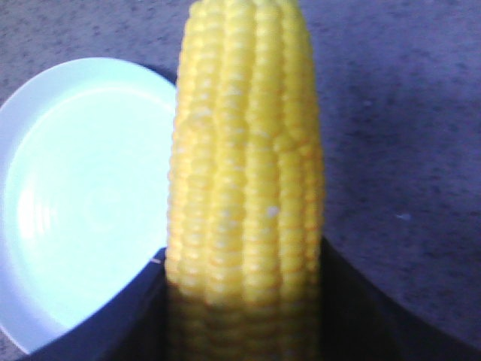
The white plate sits 24.2 centimetres from the camera.
